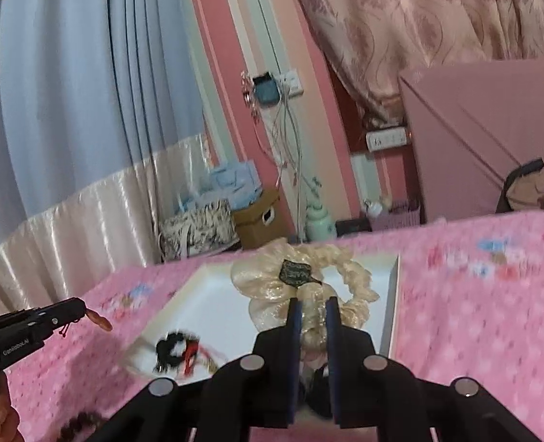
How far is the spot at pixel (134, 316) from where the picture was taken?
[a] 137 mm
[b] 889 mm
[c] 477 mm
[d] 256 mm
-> c
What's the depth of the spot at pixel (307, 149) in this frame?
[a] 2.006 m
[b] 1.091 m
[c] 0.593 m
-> b
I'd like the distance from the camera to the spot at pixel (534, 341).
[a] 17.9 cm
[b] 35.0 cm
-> a
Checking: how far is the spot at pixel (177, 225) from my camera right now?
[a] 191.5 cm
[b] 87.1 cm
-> b
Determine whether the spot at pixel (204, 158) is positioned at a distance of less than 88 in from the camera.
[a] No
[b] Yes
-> b
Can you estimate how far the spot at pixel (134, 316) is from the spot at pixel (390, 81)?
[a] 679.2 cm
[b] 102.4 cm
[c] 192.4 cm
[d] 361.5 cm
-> b
